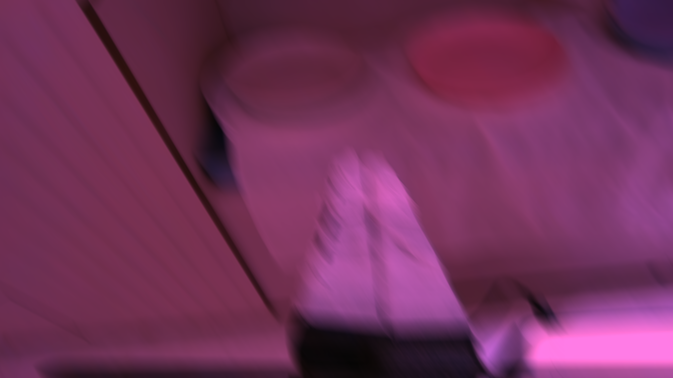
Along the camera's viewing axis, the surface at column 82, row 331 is 0.748 m out.
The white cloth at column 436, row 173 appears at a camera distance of 0.439 m.
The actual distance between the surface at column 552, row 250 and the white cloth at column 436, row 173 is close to 0.328 m.
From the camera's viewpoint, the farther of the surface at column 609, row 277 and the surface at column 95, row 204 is the surface at column 609, row 277.
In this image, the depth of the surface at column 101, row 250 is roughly 0.505 m.
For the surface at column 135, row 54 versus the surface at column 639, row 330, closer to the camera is the surface at column 135, row 54.
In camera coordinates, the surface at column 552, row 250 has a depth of 0.603 m.
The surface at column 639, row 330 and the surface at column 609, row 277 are 0.321 m apart.
